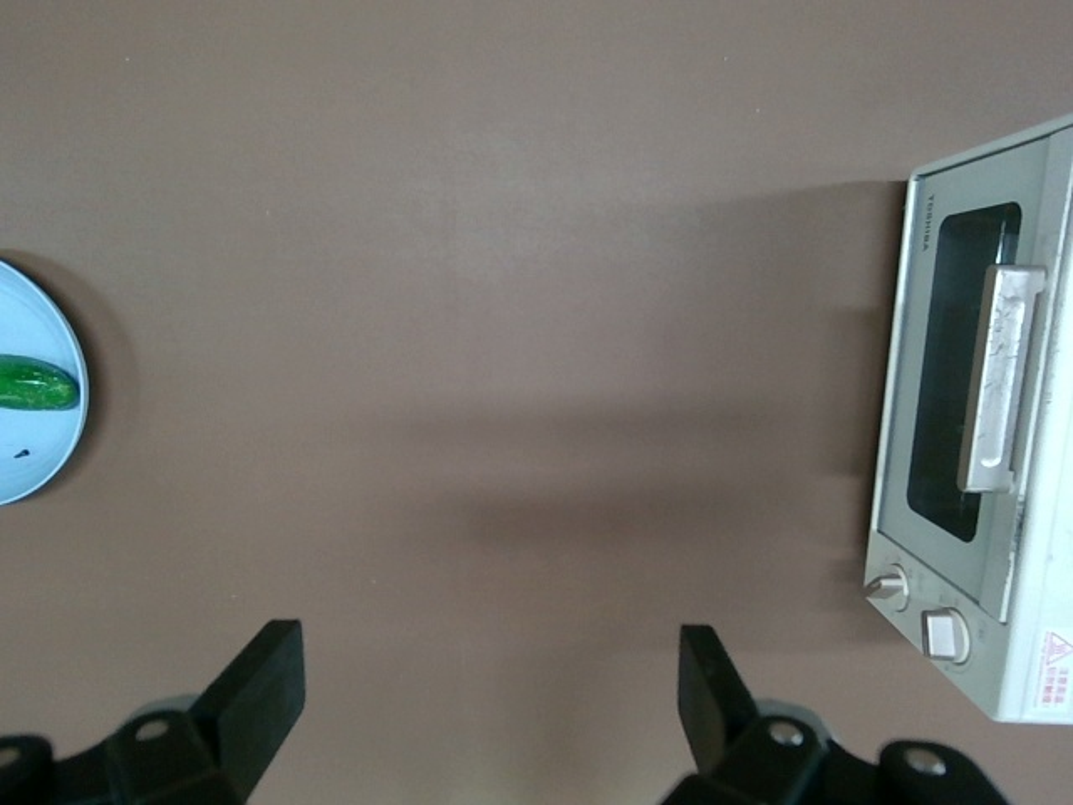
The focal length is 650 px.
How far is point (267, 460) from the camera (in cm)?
58.0
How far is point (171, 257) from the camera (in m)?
0.55
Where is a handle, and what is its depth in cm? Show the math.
Position in the image: (1000, 378)
Edge pixels: (981, 491), (1016, 266)
Span in the image = sqrt((1016 - 981)**2 + (491 - 266)**2) = 228 px
Real span ~ 13.3 cm
Distance from the camera = focal length * real span / span in the image = 650 * 13.3 / 228 = 37.9 cm
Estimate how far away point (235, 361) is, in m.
0.57
